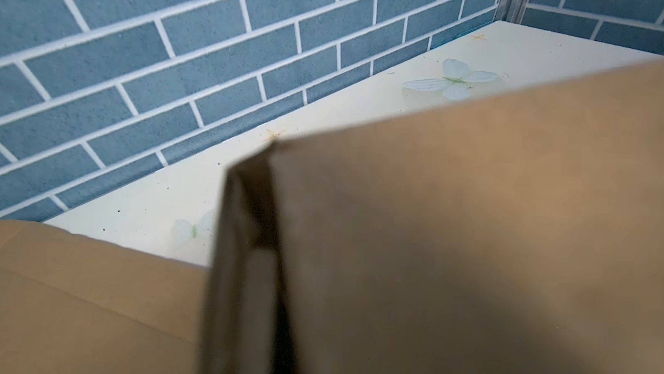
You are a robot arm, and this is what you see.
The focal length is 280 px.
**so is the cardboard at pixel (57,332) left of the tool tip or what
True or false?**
true

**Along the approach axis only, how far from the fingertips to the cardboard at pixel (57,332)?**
0.094 metres

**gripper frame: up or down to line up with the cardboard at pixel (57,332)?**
down

